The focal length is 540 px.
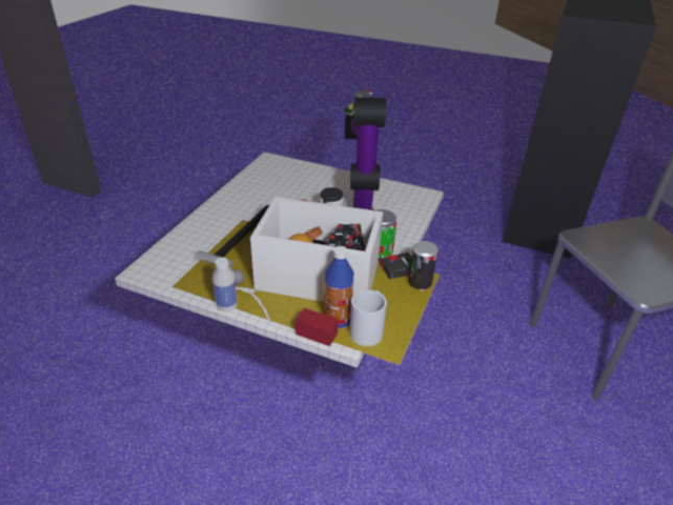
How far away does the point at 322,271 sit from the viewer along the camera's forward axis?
134.6 cm

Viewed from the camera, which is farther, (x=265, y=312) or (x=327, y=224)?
(x=327, y=224)

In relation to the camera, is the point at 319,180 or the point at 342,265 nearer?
the point at 342,265

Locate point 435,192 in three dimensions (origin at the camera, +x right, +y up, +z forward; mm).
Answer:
(344, 209, 1872)

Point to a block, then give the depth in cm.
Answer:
(317, 326), 125.9 cm

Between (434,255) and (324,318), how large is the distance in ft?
1.095

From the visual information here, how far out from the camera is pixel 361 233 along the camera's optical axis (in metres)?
1.434

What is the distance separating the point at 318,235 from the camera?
4.753 ft

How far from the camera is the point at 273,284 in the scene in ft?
4.616

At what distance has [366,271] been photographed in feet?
4.314

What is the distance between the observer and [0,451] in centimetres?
170.9

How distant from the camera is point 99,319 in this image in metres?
2.200

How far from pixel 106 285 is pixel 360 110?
4.976 feet

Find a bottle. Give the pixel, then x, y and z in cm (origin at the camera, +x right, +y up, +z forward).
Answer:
(224, 286), at (-27.3, -8.3, 130.9)

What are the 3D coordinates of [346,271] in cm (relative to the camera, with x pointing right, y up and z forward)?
(2.3, -4.5, 123.7)

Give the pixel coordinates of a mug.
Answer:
(367, 323)

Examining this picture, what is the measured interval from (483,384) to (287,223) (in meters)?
1.009

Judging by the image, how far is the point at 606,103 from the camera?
219.4 centimetres

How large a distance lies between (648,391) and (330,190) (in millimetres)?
1400

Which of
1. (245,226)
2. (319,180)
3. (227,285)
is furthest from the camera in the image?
(319,180)
